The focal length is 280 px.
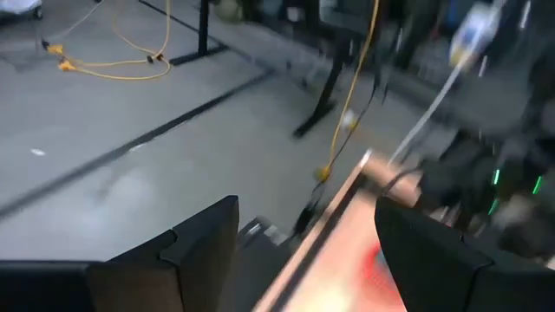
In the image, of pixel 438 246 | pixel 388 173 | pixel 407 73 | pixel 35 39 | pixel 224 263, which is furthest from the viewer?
pixel 35 39

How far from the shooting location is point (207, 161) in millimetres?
1884

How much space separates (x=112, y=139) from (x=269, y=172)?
41.90 inches

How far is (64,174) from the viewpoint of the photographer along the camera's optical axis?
156.9cm

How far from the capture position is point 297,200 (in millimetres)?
1797

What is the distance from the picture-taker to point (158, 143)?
190.4 centimetres

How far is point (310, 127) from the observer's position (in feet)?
7.89

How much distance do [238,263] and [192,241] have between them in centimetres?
89.5

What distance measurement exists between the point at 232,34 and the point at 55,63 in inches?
76.13

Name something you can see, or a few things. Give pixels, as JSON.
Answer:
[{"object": "yellow cord", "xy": [114, 63]}]

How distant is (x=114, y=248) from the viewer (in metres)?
1.34

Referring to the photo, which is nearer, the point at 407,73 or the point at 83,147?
the point at 407,73

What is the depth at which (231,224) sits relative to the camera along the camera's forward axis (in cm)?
9.4

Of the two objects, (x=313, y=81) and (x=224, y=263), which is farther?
(x=313, y=81)

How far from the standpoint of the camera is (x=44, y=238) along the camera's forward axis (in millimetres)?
1296

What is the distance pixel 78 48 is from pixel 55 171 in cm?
153.0

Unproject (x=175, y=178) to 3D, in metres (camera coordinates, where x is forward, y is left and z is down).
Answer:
(1.728, 0.644, 0.117)

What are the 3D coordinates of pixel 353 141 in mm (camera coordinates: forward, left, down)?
(2406, -628, -149)
